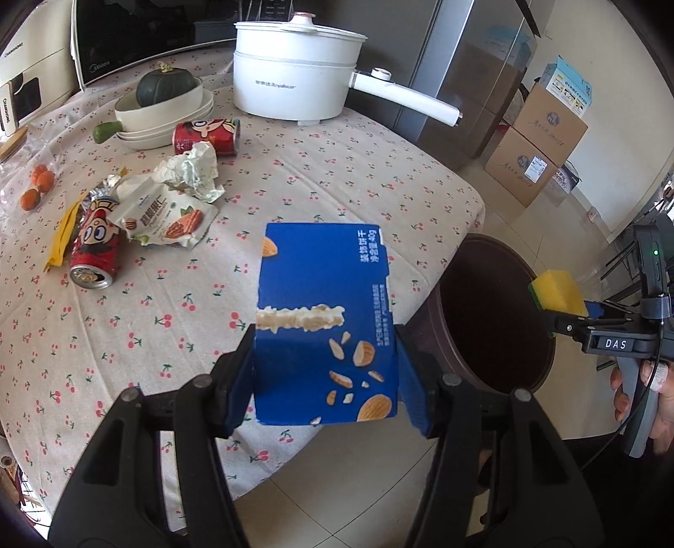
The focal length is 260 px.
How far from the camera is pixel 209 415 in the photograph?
62 mm

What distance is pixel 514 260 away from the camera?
1.179ft

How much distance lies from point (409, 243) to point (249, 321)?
18.5cm

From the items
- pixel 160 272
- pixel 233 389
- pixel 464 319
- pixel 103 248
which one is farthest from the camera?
pixel 464 319

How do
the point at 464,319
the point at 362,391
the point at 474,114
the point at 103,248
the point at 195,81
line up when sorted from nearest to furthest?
the point at 362,391 → the point at 103,248 → the point at 195,81 → the point at 464,319 → the point at 474,114

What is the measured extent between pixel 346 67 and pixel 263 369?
445 mm

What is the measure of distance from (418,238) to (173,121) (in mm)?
365

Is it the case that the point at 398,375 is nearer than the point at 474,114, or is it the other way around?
the point at 398,375

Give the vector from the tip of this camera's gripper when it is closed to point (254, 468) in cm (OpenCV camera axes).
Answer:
(-5.7, 12.8, 2.4)

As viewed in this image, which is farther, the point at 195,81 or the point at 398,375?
the point at 195,81

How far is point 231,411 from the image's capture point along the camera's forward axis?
0.213 ft

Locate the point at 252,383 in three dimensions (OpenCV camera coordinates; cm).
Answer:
(-2.8, 4.6, 9.0)

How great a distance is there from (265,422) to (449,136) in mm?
806

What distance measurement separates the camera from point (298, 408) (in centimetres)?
8.8

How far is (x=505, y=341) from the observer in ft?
1.28

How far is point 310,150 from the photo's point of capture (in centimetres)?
35.3

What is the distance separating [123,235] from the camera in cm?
22.1

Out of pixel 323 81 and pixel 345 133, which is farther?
pixel 345 133

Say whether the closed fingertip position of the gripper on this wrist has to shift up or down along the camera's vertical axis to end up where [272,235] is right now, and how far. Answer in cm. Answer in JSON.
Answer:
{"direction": "up", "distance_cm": 4.8}

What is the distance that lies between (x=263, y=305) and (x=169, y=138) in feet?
1.11

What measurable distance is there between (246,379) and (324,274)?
53 millimetres

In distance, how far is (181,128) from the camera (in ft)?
0.85

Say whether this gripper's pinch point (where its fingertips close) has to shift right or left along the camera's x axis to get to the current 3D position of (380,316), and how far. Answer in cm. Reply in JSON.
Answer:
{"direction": "right", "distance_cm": 2.3}

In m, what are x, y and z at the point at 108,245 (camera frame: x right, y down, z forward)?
(-0.197, -0.018, 0.175)

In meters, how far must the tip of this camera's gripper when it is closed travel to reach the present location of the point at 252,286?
0.11

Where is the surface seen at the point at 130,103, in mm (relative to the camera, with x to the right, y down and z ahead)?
(-317, -264, 267)

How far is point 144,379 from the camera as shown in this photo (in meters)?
0.16
